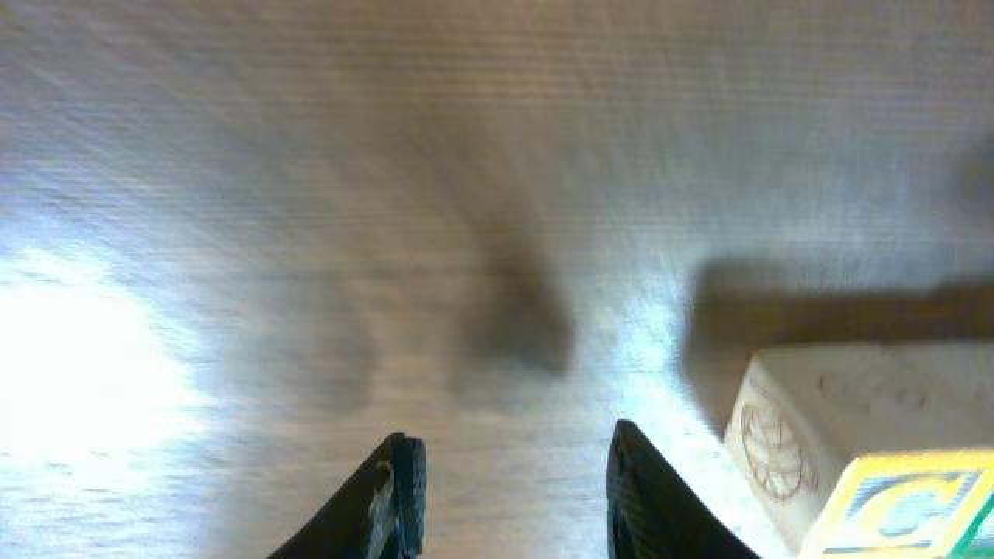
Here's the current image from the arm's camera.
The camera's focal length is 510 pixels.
Measure the sideways offset of the block located at x=836, y=402 from the jaws.
[A] 6.5 centimeters to the right
[B] 6.5 centimeters to the left
[A] 6.5 centimeters to the right
Looking at this photo, what's the depth of the block located at x=836, y=402?
[A] 5.1 centimeters
[B] 9.4 centimeters
[C] 32.2 centimeters
[D] 17.4 centimeters
[B] 9.4 centimeters
In the camera's picture, would you move the gripper up or down to point at the block located at x=836, y=402?
[A] down
[B] up
[B] up
